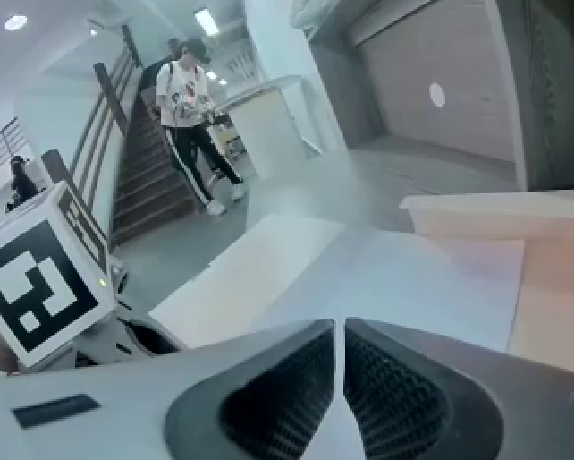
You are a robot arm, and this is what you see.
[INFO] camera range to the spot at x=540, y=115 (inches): 6
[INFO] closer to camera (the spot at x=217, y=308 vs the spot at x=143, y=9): spot at x=217, y=308
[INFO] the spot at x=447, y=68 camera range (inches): 14
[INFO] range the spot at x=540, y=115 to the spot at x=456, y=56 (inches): 10
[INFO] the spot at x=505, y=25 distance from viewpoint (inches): 5
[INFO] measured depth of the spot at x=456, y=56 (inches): 13
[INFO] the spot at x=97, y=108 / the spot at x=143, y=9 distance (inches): 70
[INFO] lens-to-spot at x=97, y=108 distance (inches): 143
